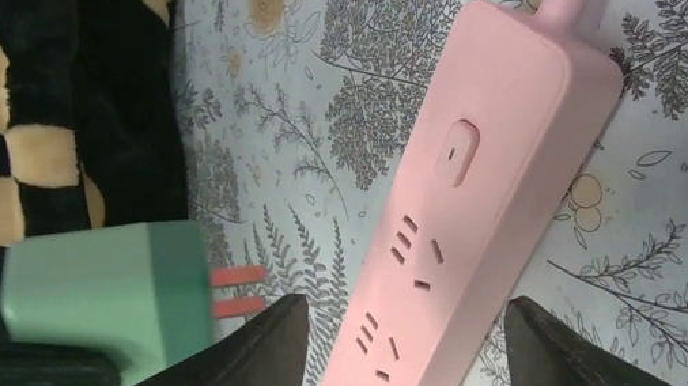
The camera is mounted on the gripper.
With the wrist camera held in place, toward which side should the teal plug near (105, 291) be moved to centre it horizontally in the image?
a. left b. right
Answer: b.
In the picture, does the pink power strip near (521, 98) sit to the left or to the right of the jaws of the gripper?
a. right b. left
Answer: a.
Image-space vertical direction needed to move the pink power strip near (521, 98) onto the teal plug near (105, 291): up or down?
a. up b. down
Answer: b.
